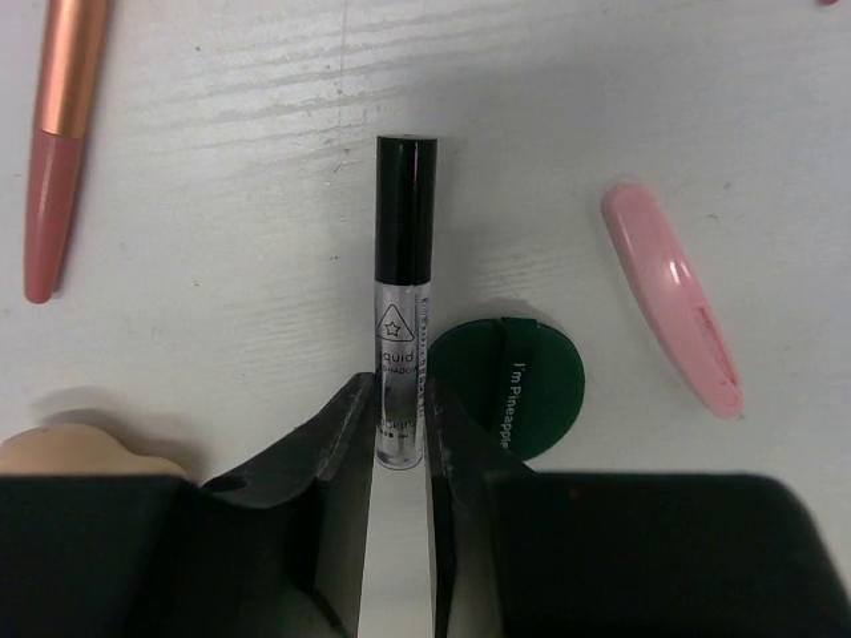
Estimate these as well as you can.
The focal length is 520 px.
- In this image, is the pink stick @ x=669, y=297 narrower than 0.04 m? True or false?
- true
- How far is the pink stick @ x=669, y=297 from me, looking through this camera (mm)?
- The pink stick @ x=669, y=297 lies at roughly 146 mm from the camera.
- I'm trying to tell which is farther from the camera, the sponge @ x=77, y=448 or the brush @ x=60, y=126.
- In this photo, of the sponge @ x=77, y=448 and the brush @ x=60, y=126, the more distant one is the sponge.
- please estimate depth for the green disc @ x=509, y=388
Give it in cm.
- The depth of the green disc @ x=509, y=388 is 15.2 cm.
